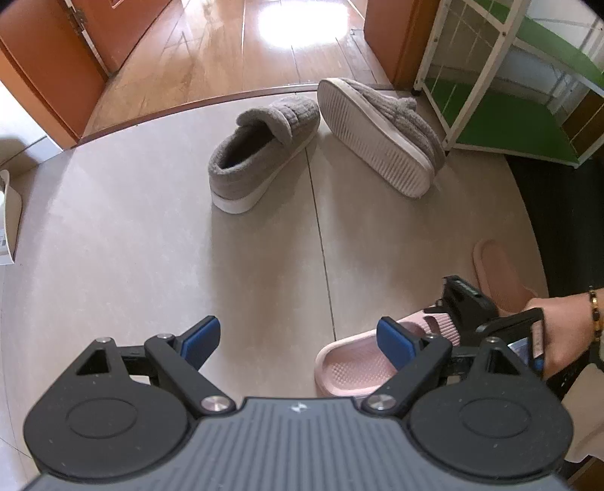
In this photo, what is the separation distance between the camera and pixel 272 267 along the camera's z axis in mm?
401

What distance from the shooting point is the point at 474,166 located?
452 mm

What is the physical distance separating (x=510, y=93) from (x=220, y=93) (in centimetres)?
67.8

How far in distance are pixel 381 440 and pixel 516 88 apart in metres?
0.80

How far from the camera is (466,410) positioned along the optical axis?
5.7 centimetres

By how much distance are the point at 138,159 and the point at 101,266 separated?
212 millimetres

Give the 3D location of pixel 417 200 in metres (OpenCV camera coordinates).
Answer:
(0.185, -0.108, 0.429)

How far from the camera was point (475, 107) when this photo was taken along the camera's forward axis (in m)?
0.34

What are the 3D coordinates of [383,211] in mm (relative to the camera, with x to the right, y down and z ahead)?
(124, -86, 423)

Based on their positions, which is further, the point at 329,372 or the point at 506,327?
the point at 329,372

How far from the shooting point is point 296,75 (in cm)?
51.4

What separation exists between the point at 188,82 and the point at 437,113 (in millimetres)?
530

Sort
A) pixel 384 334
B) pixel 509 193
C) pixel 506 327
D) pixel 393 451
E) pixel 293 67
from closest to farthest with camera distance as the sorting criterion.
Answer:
pixel 393 451, pixel 384 334, pixel 506 327, pixel 509 193, pixel 293 67

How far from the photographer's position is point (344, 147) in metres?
0.45

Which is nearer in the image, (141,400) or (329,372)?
(141,400)

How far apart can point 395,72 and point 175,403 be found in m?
0.65

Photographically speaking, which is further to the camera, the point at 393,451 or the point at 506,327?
the point at 506,327

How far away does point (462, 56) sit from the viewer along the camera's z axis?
394mm

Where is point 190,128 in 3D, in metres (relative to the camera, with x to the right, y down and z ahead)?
(-0.211, -0.264, 0.472)

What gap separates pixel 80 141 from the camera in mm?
477

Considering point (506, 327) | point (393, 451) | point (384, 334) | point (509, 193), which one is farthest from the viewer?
point (509, 193)

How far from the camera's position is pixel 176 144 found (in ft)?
1.52

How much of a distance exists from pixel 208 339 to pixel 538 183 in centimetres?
67.5
